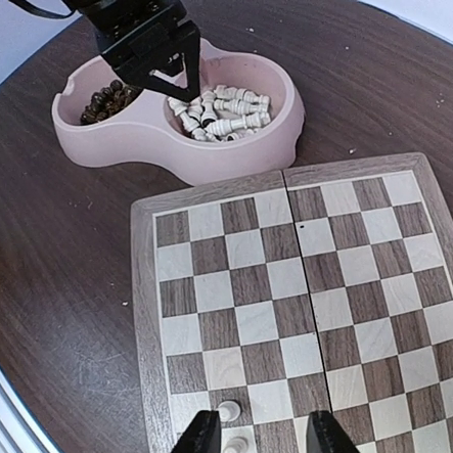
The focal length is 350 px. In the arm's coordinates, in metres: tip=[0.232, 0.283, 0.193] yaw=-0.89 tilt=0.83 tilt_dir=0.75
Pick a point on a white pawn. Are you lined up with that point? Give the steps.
White pawn: pixel (235, 449)
Where the gripper would land if it went straight down: (280, 404)
Gap right in the image ≈ -0.035 m
Gap up in the image ≈ -0.035 m
Image right, in the arm's axes = (cos(yaw), sin(yaw)) = (cos(-0.89), sin(-0.89)) = (0.629, -0.777)
Image up, in the arm's axes = (-sin(yaw), cos(yaw)) = (0.777, 0.629)
Move = gap right × image right + gap up × image up = -0.035 × (0.629, -0.777) + (-0.035) × (0.777, 0.629) = (-0.049, 0.005) m
Goal = tip + move = (0.232, 0.283) + (-0.049, 0.005) = (0.183, 0.288) m
Length of the move = √((-0.049)² + 0.005²) = 0.049 m
Lined up (within 0.02 m)? 0.049 ≥ 0.02, so no
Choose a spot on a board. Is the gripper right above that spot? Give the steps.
Board: pixel (301, 293)
Where the gripper would land if it went straight down: (280, 404)
Gap right in the image ≈ 0.018 m
Gap up in the image ≈ 0.083 m
Image right, in the arm's axes = (cos(yaw), sin(yaw)) = (cos(-0.89), sin(-0.89)) = (0.629, -0.777)
Image up, in the arm's axes = (-sin(yaw), cos(yaw)) = (0.777, 0.629)
Move = gap right × image right + gap up × image up = 0.018 × (0.629, -0.777) + 0.083 × (0.777, 0.629) = (0.076, 0.038) m
Goal = tip + move = (0.232, 0.283) + (0.076, 0.038) = (0.308, 0.321) m
Length of the move = √(0.076² + 0.038²) = 0.085 m
Lined up (within 0.02 m)? 0.085 ≥ 0.02, so no
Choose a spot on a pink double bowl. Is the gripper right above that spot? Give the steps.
Pink double bowl: pixel (144, 133)
Where the gripper would land if it went straight down: (280, 404)
Gap right in the image ≈ -0.121 m
Gap up in the image ≈ 0.241 m
Image right, in the arm's axes = (cos(yaw), sin(yaw)) = (cos(-0.89), sin(-0.89)) = (0.629, -0.777)
Image up, in the arm's axes = (-sin(yaw), cos(yaw)) = (0.777, 0.629)
Move = gap right × image right + gap up × image up = -0.121 × (0.629, -0.777) + 0.241 × (0.777, 0.629) = (0.111, 0.246) m
Goal = tip + move = (0.232, 0.283) + (0.111, 0.246) = (0.343, 0.529) m
Length of the move = √(0.111² + 0.246²) = 0.270 m
Lined up (within 0.02 m)? 0.270 ≥ 0.02, so no
